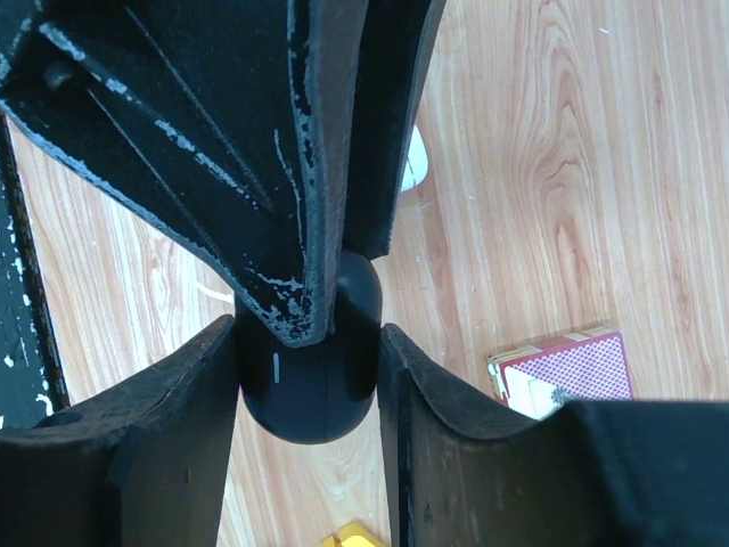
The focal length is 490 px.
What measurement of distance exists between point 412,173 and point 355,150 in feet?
0.67

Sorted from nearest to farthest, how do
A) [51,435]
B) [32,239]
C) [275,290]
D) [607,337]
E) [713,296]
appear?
[51,435], [275,290], [32,239], [607,337], [713,296]

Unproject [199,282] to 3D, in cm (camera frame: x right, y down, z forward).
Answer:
(-11.1, 0.6, 32.2)

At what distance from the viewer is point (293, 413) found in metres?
0.13

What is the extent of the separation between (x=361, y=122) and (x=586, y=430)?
9.1 cm

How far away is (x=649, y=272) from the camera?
371 millimetres

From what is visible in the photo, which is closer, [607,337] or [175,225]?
[175,225]

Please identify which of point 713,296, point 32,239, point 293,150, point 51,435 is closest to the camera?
point 51,435

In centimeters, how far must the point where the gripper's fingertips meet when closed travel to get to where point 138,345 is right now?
22.0

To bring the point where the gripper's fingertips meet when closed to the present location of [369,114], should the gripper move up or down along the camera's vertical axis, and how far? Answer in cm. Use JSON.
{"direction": "up", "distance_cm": 5.4}

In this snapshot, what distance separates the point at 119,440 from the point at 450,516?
0.149 ft

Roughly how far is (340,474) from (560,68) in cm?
32.5

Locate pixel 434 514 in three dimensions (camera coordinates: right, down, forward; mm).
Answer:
(10, 36, 75)

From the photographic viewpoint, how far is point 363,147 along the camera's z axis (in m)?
0.12

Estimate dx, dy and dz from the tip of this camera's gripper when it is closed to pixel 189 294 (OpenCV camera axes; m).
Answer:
(-0.101, -0.003, 0.173)

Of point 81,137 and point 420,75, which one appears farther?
point 420,75

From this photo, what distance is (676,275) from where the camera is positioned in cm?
37.4

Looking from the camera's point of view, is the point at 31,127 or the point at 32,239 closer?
the point at 31,127

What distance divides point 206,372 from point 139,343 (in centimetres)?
24.3

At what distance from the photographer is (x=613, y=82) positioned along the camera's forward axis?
14.05 inches

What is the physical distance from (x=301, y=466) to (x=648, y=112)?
353 mm

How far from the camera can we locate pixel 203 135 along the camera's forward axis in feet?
0.28

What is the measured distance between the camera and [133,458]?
0.07m

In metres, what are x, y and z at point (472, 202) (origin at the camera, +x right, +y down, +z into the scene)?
(0.074, -0.050, 0.347)

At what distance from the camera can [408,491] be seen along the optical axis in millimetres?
97

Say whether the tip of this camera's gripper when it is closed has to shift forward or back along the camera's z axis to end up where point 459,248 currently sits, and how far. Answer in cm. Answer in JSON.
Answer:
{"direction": "forward", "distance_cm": 19.9}

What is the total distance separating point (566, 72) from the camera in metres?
0.35
